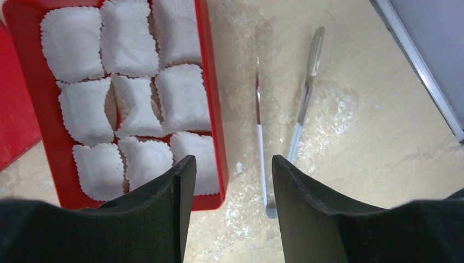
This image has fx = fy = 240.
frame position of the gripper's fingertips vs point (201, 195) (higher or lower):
higher
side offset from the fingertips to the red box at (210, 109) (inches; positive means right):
-1.0
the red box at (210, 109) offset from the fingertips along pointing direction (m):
0.095
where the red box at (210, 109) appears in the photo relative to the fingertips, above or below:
above
